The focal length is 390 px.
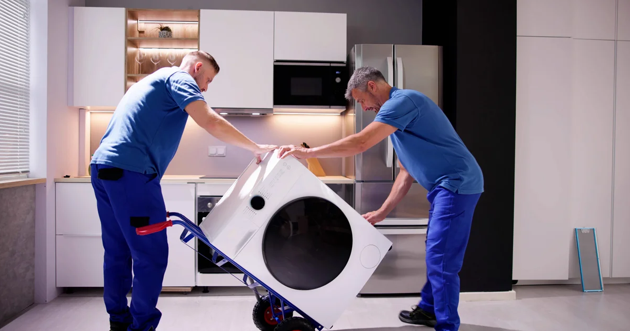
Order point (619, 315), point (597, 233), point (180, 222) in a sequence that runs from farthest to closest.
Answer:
point (597, 233)
point (619, 315)
point (180, 222)

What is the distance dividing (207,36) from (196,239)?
59.6 inches

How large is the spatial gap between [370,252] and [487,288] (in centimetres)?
163

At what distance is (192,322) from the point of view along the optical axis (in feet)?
7.59

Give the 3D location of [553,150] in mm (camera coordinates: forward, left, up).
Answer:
(2968, -1807, 115)

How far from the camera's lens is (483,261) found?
280 cm

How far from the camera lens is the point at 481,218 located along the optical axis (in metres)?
2.79

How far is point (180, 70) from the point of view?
69.8 inches

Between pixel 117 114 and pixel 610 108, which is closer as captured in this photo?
pixel 117 114

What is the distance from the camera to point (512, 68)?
2798 mm

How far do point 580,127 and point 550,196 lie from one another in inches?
25.5

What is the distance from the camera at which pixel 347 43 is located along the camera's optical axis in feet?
11.3

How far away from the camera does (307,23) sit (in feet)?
9.87

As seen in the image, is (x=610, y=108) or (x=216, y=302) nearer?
(x=216, y=302)

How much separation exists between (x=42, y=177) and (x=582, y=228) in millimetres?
4006

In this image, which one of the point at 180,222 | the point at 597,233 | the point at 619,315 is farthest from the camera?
the point at 597,233

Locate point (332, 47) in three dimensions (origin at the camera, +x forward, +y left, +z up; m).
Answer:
(3.02, -0.13, 0.91)

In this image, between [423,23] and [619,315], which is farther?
[423,23]

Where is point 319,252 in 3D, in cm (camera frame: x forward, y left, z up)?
(162, -2, -36)

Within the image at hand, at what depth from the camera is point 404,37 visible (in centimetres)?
351

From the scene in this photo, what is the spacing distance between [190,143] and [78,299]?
1.41 m

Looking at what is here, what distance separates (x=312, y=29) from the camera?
3.01 meters

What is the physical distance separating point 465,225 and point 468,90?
4.15 feet
